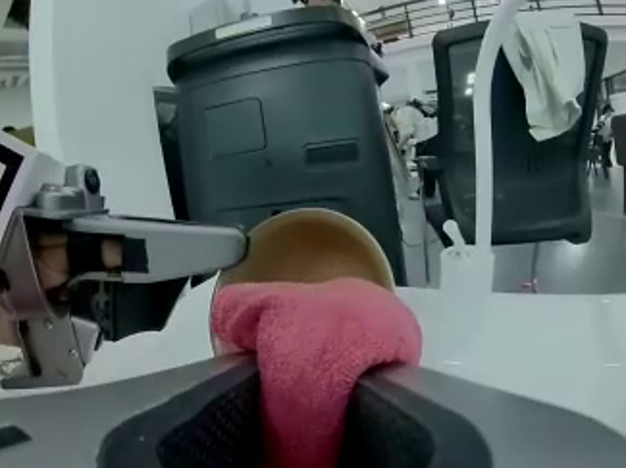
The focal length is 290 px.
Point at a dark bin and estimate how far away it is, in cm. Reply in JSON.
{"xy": [280, 95], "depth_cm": 62.9}
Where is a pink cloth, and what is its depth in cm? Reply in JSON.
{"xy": [313, 338], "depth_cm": 8.4}
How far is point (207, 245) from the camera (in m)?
0.167
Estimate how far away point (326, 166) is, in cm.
64.7
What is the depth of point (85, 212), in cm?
15.7
